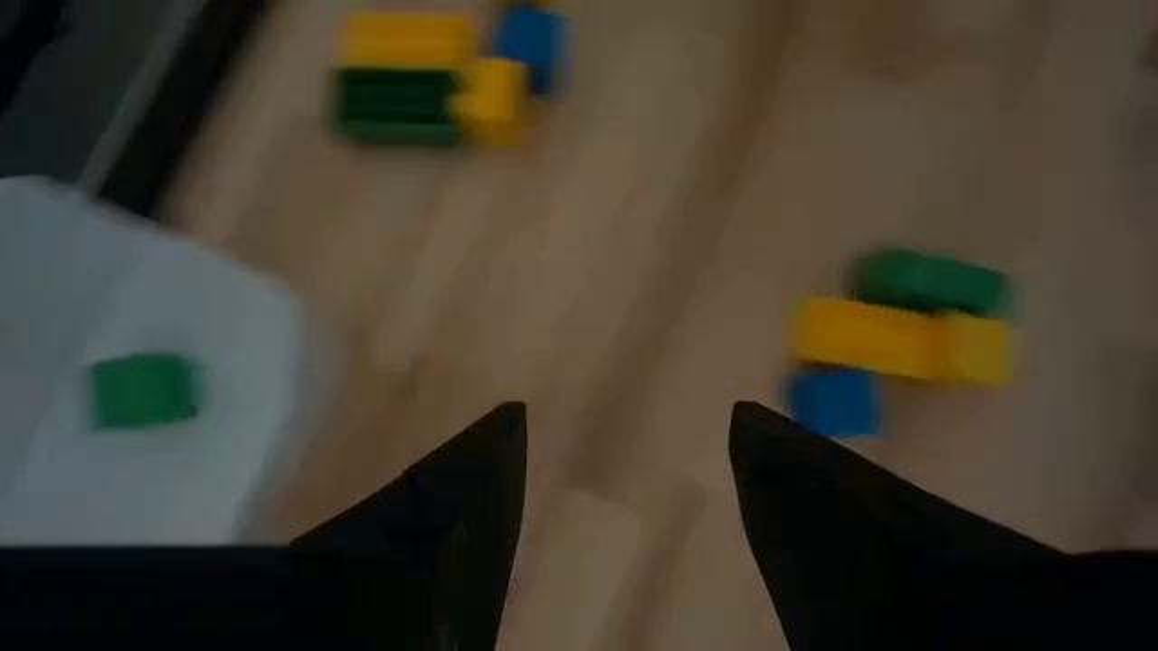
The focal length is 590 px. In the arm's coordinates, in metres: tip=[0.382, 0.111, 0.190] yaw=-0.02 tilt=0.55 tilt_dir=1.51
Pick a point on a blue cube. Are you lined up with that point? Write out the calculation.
Blue cube: at (835, 395)
Spot straight below the gripper: (597, 443)
Offset right in the picture ≈ 0.107 m
Offset up in the picture ≈ 0.021 m
Picture right, in the arm's axes = (cos(yaw), sin(yaw)) = (cos(-0.02), sin(-0.02)) = (1.000, -0.020)
Picture up, in the arm's axes = (-sin(yaw), cos(yaw)) = (0.020, 1.000)
Move = offset right · picture right + offset up · picture up = 0.107 · (1.000, -0.020) + 0.021 · (0.020, 1.000) = (0.107, 0.019) m
New position = tip + move = (0.382, 0.111) + (0.107, 0.019) = (0.489, 0.130) m
Distance to move = √(0.107² + 0.019²) = 0.109 m
Lined up (within 0.02 m)? 0.109 ≥ 0.02, so no
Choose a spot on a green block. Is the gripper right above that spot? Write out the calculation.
Green block: at (142, 386)
Spot straight below the gripper: (597, 443)
Offset right in the picture ≈ -0.203 m
Offset up in the picture ≈ 0.026 m
Picture right, in the arm's axes = (cos(yaw), sin(yaw)) = (cos(-0.02), sin(-0.02)) = (1.000, -0.020)
Picture up, in the arm's axes = (-sin(yaw), cos(yaw)) = (0.020, 1.000)
Move = offset right · picture right + offset up · picture up = -0.203 · (1.000, -0.020) + 0.026 · (0.020, 1.000) = (-0.202, 0.030) m
New position = tip + move = (0.382, 0.111) + (-0.202, 0.030) = (0.180, 0.141) m
Distance to move = √((-0.202)² + 0.030²) = 0.204 m
Lined up (within 0.02 m)? 0.204 ≥ 0.02, so no
